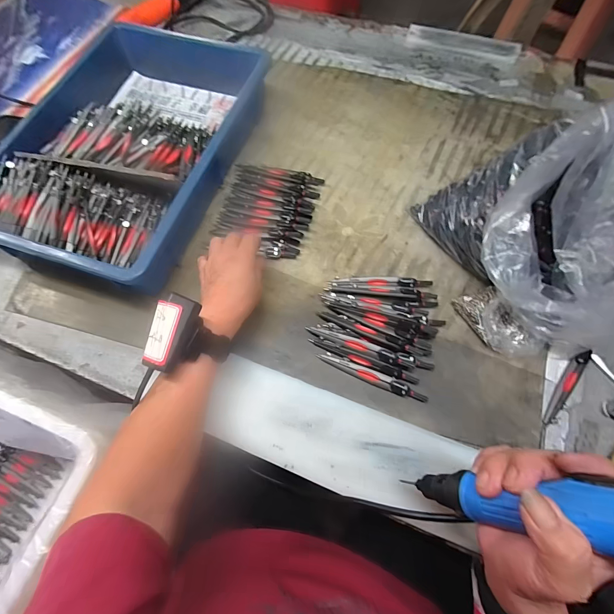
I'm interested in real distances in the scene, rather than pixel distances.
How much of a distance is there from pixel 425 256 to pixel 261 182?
0.264m

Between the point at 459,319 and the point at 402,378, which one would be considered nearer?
the point at 402,378

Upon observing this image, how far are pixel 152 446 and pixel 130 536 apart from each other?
0.067 meters

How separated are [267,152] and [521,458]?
520 mm

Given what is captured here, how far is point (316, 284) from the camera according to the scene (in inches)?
17.53

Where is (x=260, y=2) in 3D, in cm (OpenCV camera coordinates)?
(-10.1, -62.8, 73.3)

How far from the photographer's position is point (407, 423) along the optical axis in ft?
1.168

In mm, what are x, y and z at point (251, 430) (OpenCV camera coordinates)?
(-61, 133, 336)

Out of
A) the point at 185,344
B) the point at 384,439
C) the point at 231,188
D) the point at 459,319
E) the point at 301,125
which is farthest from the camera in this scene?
the point at 301,125

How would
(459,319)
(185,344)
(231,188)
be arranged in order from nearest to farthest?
(185,344) < (459,319) < (231,188)

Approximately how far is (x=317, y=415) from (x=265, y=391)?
6.4cm

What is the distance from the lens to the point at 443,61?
649mm

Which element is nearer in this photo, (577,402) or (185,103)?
(577,402)

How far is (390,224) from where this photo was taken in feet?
1.611

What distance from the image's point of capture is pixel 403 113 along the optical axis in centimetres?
59.1

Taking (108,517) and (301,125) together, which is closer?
(108,517)

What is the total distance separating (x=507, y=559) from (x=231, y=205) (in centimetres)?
48.8

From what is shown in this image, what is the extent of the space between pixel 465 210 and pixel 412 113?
0.869 feet

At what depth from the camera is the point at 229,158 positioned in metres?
0.517

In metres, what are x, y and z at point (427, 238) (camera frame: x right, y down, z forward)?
(0.166, -0.093, 0.479)

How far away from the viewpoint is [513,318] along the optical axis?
410 mm

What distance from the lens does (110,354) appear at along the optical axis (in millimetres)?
394

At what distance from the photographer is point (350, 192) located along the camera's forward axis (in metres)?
0.518
